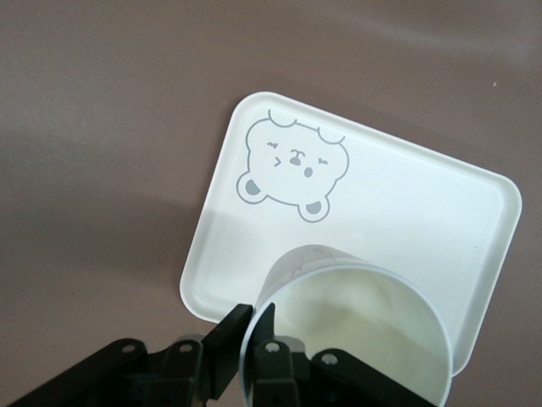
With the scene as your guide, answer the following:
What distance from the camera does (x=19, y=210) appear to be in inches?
12.21

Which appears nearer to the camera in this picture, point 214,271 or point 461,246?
point 214,271

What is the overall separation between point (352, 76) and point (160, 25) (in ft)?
0.61

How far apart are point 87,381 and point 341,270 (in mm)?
142

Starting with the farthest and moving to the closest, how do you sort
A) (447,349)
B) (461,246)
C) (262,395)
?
(461,246), (447,349), (262,395)

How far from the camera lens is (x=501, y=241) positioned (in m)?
0.36

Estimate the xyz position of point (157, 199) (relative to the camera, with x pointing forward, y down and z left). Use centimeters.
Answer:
(32.2, -0.4, 10.7)

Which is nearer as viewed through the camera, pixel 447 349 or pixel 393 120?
pixel 447 349

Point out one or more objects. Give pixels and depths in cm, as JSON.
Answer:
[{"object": "tray", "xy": [402, 193], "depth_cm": 34.4}]

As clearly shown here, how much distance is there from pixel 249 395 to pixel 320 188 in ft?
0.77

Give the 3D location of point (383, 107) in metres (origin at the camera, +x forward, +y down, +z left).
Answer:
(0.338, -0.095, -0.111)

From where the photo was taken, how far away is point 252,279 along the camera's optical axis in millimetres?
332

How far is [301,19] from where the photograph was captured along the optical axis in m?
0.32

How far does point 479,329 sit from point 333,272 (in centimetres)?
26.6

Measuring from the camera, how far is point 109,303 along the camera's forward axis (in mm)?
324

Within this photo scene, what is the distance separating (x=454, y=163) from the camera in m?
0.34

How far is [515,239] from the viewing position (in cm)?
36.4

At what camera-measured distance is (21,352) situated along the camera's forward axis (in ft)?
1.05
